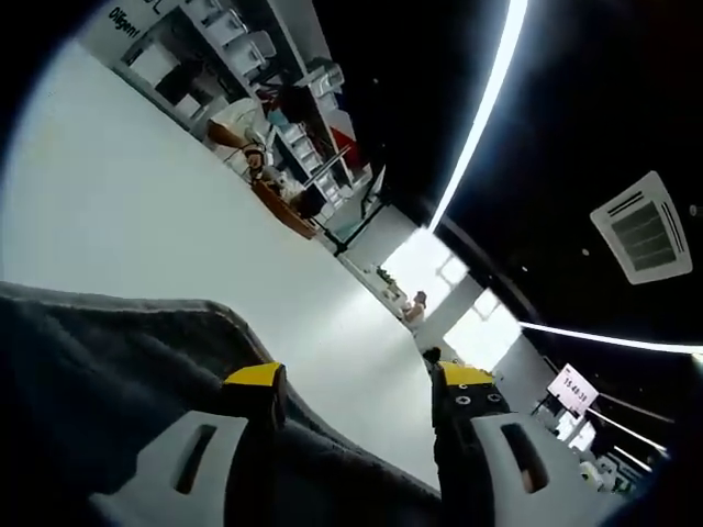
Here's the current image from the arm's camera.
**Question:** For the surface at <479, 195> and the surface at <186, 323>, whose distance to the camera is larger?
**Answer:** The surface at <479, 195>.

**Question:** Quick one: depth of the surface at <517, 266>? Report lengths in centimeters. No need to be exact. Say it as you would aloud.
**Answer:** Three hundred sixty-seven centimetres.

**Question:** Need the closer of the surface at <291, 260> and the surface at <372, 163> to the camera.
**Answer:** The surface at <291, 260>.

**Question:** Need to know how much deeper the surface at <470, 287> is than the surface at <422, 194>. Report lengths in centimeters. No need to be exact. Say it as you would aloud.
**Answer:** Ninety-four centimetres.

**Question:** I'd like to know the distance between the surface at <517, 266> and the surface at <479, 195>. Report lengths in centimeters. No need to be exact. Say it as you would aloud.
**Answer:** One hundred seventy centimetres.

